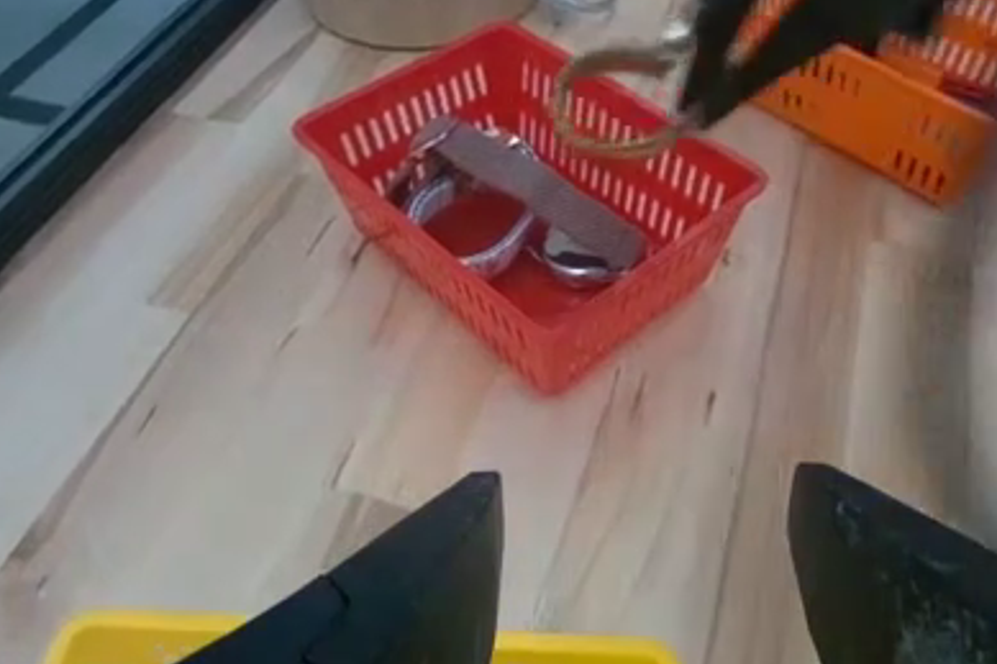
If the orange bin at (872,106) gets towed away from the middle of the image, which side goes last, right or left?
Answer:
left
Which half of the frame is the better place to drop a tool that must not touch the part of the orange bin at (872,106), right or left?
Answer:
left
